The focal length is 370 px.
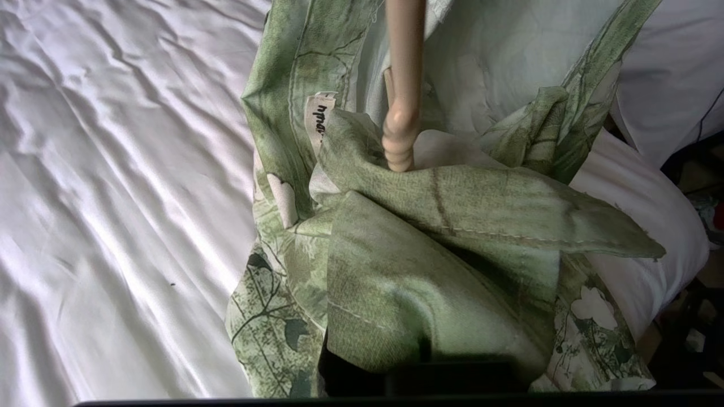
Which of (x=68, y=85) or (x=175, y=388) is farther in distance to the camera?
(x=68, y=85)

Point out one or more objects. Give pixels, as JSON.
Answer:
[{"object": "collar fabric", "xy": [430, 271]}]

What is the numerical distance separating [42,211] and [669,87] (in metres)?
1.223

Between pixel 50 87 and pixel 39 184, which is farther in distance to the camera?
pixel 50 87

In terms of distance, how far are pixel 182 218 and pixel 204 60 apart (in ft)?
0.649

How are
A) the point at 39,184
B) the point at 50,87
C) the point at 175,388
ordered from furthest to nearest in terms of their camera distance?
the point at 50,87 → the point at 39,184 → the point at 175,388

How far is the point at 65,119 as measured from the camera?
0.354 metres

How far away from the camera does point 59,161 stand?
33.4 centimetres

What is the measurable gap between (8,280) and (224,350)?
0.585 ft

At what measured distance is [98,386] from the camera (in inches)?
10.50

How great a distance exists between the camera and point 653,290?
1.354ft

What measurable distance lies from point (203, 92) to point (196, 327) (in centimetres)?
25.2

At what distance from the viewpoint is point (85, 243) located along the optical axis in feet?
1.020

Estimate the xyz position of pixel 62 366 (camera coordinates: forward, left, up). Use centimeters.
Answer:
(26.8, 22.4, -11.8)

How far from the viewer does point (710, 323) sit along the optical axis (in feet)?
1.339

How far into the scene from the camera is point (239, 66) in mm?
422

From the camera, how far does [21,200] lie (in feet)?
1.023

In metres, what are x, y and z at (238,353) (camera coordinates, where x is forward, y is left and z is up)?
(0.287, 0.098, -0.115)
